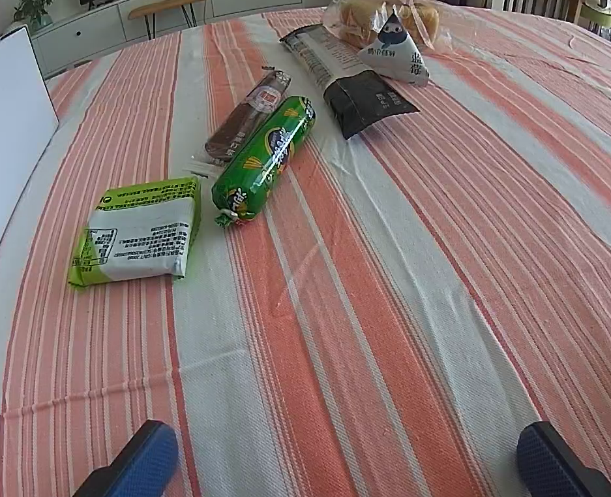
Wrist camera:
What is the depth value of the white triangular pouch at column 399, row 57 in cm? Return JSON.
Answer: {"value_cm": 27.0}
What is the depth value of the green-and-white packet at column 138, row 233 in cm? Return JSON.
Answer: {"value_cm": 16.1}
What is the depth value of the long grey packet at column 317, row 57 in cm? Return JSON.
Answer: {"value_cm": 28.4}
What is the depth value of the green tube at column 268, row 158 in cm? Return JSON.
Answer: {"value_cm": 17.6}
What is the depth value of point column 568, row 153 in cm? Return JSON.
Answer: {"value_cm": 21.0}
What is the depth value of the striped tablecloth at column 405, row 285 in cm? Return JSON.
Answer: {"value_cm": 14.5}
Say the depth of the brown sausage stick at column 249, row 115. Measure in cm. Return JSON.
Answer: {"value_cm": 22.0}
